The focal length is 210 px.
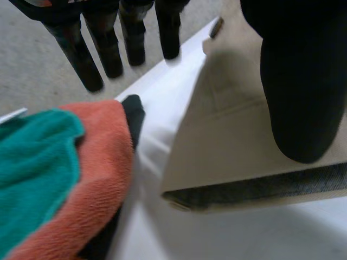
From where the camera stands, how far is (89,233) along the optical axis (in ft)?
0.431

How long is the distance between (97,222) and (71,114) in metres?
0.182

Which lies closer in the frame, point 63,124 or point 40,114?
point 63,124

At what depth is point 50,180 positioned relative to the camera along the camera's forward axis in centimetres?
19.5

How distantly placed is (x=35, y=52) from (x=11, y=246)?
478mm

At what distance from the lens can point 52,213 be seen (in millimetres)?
146

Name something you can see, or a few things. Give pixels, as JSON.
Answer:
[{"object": "beige cloth", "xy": [233, 136]}]

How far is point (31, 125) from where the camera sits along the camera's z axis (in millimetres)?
282

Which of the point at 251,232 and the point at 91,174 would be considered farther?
the point at 91,174

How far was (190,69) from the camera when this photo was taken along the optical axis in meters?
0.376

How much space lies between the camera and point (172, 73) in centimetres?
42.4

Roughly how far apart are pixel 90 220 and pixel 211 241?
77 mm

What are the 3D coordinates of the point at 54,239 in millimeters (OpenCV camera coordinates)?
(-65, 58, 114)

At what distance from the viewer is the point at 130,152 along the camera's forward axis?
20.4 cm

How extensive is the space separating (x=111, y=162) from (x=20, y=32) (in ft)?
1.538

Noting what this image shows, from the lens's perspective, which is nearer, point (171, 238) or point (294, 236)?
point (294, 236)

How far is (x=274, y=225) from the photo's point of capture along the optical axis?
10.4 cm

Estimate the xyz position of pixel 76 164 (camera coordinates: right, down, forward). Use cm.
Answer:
(-9.1, 3.0, 19.7)
